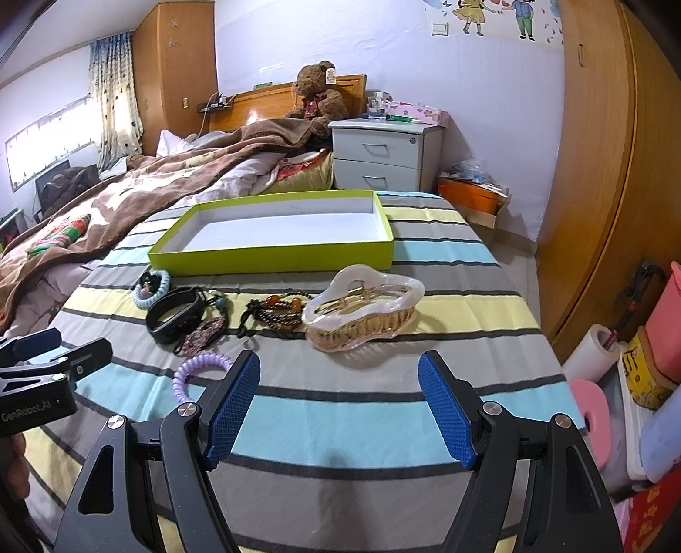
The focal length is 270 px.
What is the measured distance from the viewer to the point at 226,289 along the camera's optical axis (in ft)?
0.825

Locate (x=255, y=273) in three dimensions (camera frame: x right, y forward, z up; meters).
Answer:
(-0.089, 0.272, 0.003)

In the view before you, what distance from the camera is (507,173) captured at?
1.111 meters

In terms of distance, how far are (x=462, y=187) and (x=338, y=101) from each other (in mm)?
704

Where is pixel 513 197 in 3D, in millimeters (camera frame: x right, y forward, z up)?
(909, 1156, 422)

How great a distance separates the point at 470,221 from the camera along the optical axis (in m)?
1.085

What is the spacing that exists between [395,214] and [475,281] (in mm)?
169

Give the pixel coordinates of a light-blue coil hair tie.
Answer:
(153, 288)

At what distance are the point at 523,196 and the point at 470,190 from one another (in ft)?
1.213

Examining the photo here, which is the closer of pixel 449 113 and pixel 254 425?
pixel 254 425

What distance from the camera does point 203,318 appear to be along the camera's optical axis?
219 millimetres

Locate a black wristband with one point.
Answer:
[173, 316]

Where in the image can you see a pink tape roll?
(593,414)

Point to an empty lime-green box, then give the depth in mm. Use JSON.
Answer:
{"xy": [269, 257], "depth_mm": 258}

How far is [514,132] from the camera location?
986mm

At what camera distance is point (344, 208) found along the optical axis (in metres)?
0.379

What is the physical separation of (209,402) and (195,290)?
0.578 feet

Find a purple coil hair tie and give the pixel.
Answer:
(198, 370)

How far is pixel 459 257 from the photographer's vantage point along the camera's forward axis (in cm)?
28.8

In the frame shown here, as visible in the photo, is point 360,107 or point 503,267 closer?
point 503,267

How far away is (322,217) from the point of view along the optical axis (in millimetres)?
370

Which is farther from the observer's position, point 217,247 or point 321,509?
point 217,247

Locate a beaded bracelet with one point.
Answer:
[275,311]
